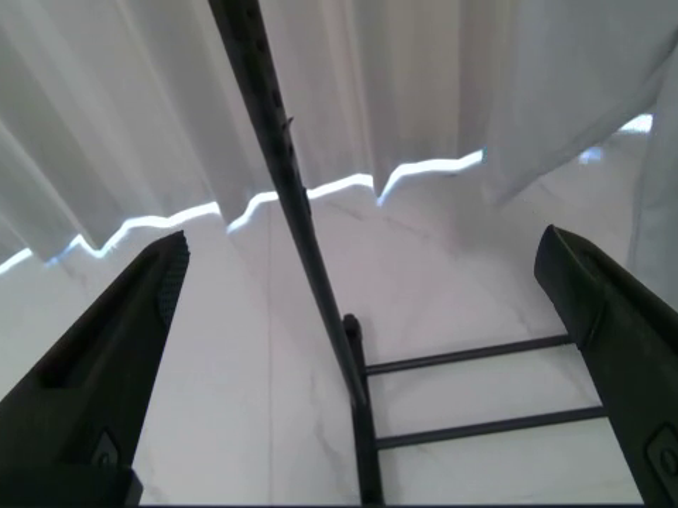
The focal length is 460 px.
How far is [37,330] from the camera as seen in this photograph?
1.10 metres

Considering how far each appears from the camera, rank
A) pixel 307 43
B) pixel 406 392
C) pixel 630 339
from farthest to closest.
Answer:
pixel 307 43, pixel 406 392, pixel 630 339

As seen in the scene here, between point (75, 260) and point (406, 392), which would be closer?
point (406, 392)

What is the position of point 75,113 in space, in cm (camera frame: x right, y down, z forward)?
(-60.8, -32.5, 104.2)

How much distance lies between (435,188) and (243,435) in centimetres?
76.7

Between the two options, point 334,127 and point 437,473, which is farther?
point 334,127

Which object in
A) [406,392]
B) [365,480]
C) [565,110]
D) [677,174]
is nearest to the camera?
[677,174]

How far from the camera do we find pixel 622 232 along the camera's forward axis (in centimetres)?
102.0

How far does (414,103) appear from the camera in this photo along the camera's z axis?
1.15 metres

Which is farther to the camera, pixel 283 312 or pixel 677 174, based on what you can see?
pixel 283 312

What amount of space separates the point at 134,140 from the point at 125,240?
1.024 ft

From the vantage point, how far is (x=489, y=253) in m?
1.05

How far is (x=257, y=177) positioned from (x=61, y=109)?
481 mm

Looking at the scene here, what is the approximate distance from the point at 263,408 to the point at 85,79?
795mm

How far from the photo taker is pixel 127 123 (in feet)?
3.50

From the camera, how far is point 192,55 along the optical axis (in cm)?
98.6

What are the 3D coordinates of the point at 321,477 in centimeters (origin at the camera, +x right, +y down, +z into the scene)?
(-3.0, 37.7, 77.0)

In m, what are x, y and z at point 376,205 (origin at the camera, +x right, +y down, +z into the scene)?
(0.097, -0.127, 1.216)

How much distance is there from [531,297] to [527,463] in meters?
0.34

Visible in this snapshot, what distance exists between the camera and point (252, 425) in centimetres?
85.0

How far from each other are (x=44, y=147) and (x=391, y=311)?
2.905 ft

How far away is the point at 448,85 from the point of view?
1.12 m

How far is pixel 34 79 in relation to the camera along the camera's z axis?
966 millimetres
